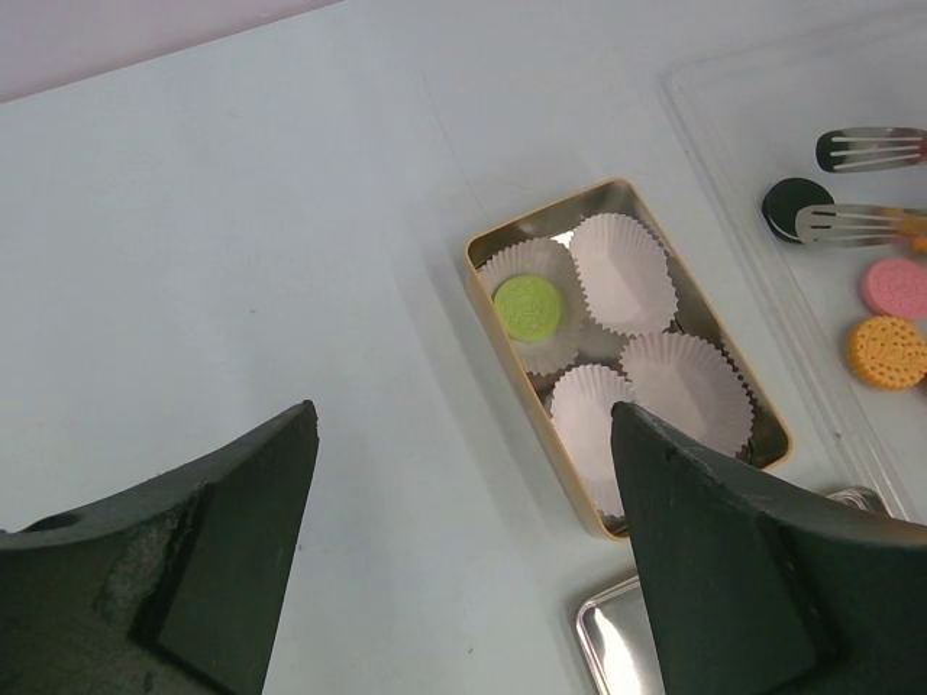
Operator: Which way should the black cookie near <794, 207> slide to get farther from the centre of the photo, left or right?
Robot: Right.
Operator: In the camera's image, would moving the black cookie near <794, 207> straight to the left head it toward the green cookie near <527, 306>?
Robot: Yes.
